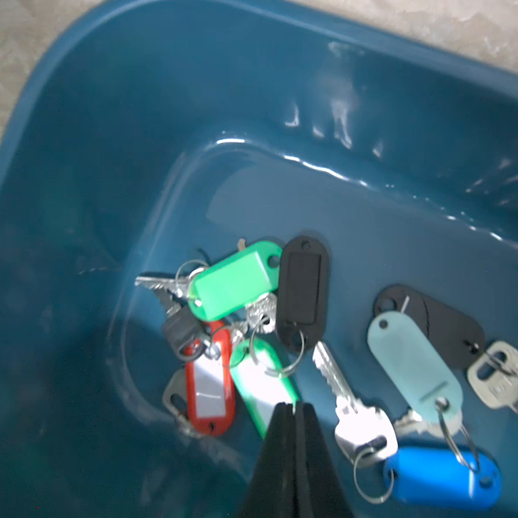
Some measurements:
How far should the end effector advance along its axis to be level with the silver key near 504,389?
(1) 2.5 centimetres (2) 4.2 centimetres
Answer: (1) 2.5 centimetres
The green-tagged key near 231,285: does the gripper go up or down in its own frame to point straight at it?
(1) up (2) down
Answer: (1) up
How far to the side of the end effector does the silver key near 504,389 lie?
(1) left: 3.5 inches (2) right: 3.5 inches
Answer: (2) right: 3.5 inches
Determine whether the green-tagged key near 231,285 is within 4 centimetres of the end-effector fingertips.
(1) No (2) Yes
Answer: (1) No
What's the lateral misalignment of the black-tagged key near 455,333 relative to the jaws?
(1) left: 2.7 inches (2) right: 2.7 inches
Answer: (2) right: 2.7 inches
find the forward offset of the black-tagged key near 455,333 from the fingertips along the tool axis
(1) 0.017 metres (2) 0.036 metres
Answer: (2) 0.036 metres
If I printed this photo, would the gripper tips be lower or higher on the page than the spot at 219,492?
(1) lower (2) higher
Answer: (2) higher
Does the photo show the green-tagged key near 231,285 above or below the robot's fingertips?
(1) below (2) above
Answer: (2) above
